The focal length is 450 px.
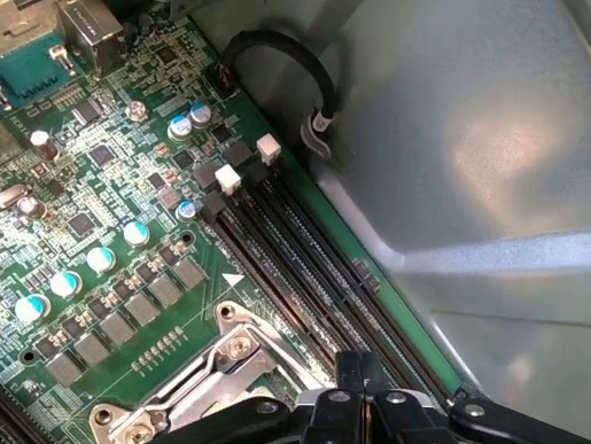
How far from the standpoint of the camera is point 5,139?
148mm

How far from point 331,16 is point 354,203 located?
8.3cm

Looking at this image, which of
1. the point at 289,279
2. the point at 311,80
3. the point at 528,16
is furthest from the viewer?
the point at 289,279

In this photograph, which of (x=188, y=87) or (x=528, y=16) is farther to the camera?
(x=188, y=87)

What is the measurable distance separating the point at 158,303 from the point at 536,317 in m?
0.128

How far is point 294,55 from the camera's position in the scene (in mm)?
140

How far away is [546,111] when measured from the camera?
9.5cm

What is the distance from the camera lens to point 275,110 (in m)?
0.186

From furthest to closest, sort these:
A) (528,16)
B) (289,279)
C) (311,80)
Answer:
(289,279), (311,80), (528,16)

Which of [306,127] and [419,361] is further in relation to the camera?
[419,361]

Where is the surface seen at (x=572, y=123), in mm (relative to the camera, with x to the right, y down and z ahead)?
(58, -21, 92)

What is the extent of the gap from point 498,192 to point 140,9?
0.488 ft

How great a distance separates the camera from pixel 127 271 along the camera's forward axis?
16.8cm

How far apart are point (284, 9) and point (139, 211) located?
0.288 ft

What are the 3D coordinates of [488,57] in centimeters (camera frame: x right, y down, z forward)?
(4.3, -3.6, 9.9)

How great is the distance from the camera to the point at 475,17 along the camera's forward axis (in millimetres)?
95

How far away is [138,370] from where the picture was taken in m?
0.164

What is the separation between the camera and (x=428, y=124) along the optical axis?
12.7 cm

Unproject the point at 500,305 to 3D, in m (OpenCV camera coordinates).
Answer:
(0.069, 0.028, 0.146)

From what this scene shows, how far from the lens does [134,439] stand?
0.156m

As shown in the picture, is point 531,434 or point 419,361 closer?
point 531,434

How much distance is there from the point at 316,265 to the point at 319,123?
5.8cm
